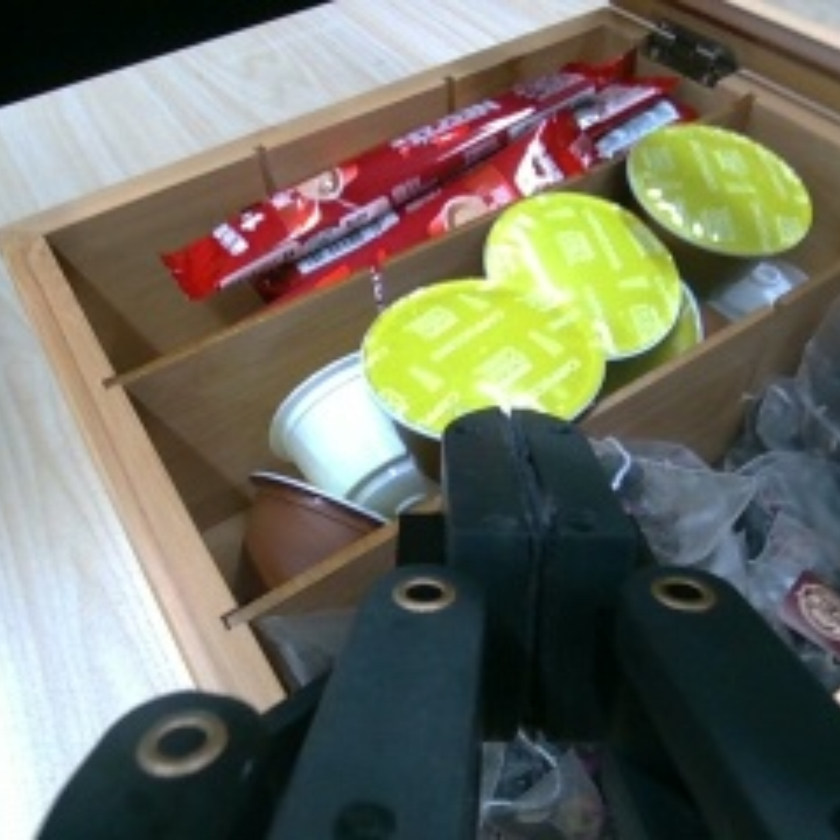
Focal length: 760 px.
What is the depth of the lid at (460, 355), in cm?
16.8
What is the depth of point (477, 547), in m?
0.08
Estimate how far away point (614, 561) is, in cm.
7.7
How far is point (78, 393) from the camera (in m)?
0.17
